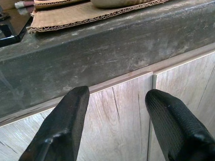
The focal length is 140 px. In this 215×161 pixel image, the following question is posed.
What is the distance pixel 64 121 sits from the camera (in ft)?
0.20

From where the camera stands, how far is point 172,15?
7.10 inches

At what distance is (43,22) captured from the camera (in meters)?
0.21

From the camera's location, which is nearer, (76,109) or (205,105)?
(76,109)

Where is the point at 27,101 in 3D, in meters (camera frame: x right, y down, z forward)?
(-0.106, 0.027, 0.181)

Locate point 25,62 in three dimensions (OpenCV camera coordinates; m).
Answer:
(-0.091, -0.021, 0.152)

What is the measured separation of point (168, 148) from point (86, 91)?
5.8 cm

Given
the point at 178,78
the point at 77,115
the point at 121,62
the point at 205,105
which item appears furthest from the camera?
the point at 205,105

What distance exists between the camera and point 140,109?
0.28m

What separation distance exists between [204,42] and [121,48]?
15.6cm

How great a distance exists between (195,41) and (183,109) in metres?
0.20

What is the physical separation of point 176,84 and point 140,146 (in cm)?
22.1

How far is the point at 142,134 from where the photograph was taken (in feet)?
1.14

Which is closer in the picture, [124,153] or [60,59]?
[60,59]

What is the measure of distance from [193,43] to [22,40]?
25.7 cm

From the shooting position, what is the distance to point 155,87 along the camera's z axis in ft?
0.81

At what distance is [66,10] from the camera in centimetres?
27.5

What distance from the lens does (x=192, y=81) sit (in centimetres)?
28.0

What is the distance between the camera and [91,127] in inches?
10.27

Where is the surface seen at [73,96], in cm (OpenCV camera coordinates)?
(-1.9, 0.9, 7.8)

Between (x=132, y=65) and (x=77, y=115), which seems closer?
(x=77, y=115)

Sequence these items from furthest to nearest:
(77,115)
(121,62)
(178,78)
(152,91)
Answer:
(178,78)
(121,62)
(152,91)
(77,115)
